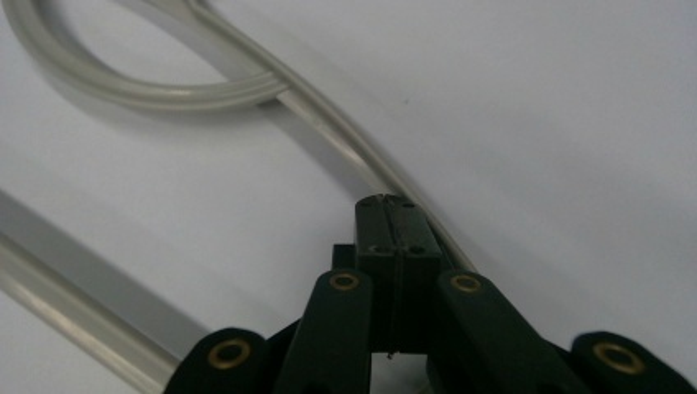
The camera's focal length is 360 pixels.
How much farther from the camera is the surface at column 589, row 32 than the surface at column 475, row 266? A rough figure will do. -> 3 centimeters.
How much farther from the camera is the surface at column 610, row 23 than the surface at column 92, row 235? A rough figure will do. -> 3 centimeters.
What's the z-distance of the surface at column 270, row 32 from the camera? A rough figure will do. -> 14 centimeters.
What's the distance from my viewpoint to the surface at column 211, row 66? A rough figure will do. -> 13 centimeters.
Say the depth of the surface at column 112, row 255. A rough figure will do. -> 11 centimeters.
